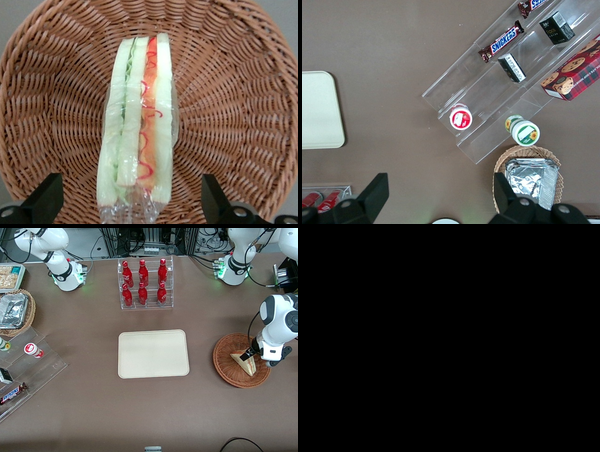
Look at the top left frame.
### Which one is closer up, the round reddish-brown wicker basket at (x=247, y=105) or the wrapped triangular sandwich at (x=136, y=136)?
wrapped triangular sandwich

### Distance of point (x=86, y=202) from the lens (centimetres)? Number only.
27.4

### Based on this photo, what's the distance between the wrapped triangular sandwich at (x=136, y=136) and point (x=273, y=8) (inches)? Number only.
8.2

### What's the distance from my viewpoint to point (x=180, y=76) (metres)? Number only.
0.246

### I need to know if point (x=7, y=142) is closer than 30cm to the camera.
Yes

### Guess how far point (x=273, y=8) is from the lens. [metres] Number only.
0.243

